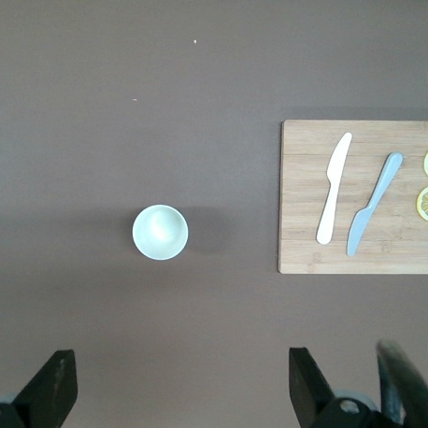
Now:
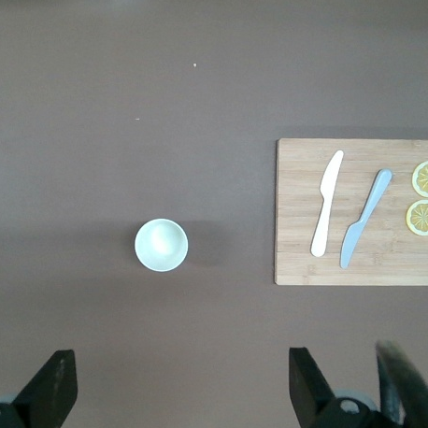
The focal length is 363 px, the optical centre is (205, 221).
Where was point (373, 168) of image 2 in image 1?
[383, 151]
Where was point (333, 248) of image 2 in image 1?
[339, 235]
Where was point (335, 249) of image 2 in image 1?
[342, 237]
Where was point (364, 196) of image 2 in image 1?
[373, 181]
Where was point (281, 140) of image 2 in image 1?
[286, 122]
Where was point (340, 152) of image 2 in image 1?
[348, 135]
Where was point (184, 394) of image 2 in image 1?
[185, 385]
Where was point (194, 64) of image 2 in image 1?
[194, 41]
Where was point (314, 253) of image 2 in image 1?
[320, 241]
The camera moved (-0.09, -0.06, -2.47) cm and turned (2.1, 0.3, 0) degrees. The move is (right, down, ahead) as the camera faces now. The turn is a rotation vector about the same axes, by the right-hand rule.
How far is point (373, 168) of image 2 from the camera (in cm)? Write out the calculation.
Same point in image 1: (383, 151)
Lens distortion: small
Without the rotation = (383, 151) rotated by (-2.1, -0.3, 0) degrees = (380, 165)
Parallax in x = 380 - 373 = 7 px, too small to triangulate
Depth by eye: about 57.9 cm
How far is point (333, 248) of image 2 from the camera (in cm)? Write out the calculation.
Same point in image 1: (339, 235)
Lens distortion: small
Without the rotation = (339, 235) rotated by (-2.1, -0.3, 0) degrees = (337, 248)
Parallax in x = 337 - 333 = 4 px, too small to triangulate
Depth by eye: about 58.6 cm
